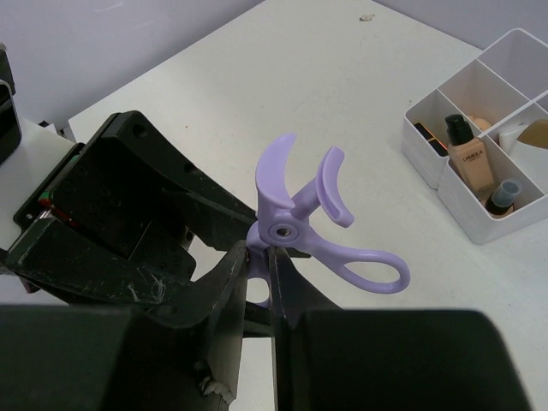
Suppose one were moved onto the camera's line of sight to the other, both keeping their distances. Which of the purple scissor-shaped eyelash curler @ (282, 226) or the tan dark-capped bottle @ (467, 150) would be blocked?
the tan dark-capped bottle
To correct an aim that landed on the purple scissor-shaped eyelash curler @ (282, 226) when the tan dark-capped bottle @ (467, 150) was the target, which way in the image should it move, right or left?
right
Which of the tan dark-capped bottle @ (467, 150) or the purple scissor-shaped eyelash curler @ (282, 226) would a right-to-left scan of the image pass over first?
the tan dark-capped bottle
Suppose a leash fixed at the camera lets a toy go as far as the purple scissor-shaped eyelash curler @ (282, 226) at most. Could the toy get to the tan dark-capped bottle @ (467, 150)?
no
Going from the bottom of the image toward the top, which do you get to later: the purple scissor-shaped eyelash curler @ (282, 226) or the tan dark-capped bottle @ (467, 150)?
the tan dark-capped bottle
